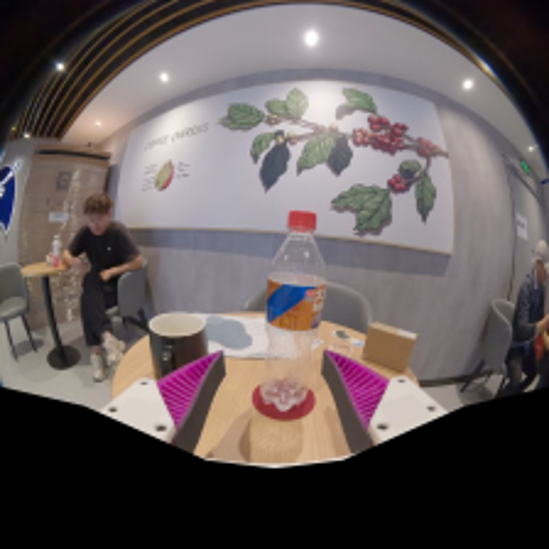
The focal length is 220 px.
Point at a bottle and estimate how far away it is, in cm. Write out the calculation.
Position in the image: (295, 285)
Edge pixels: (268, 309), (320, 312)
Size in the image = √((320 - 268)² + (312 - 309)²) = 52 px
Actual size ≈ 5.2 cm
Depth = focal length × actual size / size in the image = 220 × 5.2 / 52 = 22.0 cm
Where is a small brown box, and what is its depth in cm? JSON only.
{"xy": [390, 346], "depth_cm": 36.6}
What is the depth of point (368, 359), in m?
0.41
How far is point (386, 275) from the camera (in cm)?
122.5
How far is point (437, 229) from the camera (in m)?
1.05
